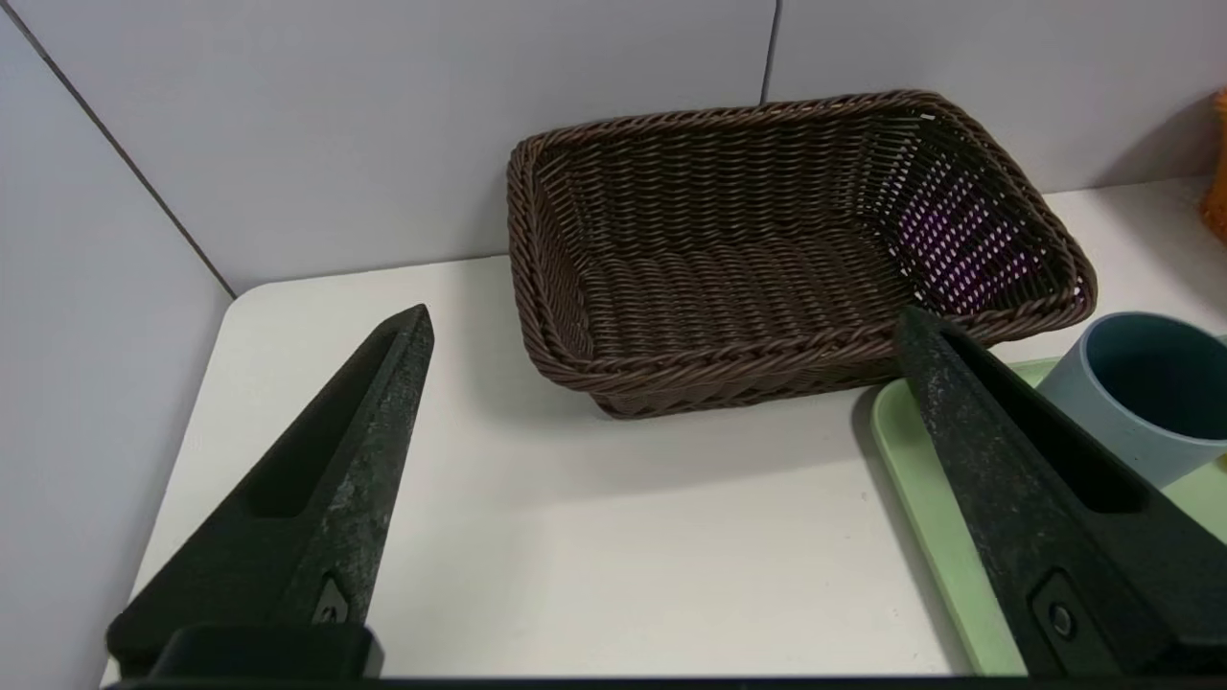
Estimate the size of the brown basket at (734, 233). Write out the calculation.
True size ≈ 29.6 cm
Opposite edges: (514, 281), (1056, 217)
Size in the image = √((1056 - 514)² + (281 - 217)²) = 546 px
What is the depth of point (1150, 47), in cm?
40.4
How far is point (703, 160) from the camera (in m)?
0.415
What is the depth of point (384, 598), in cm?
32.6
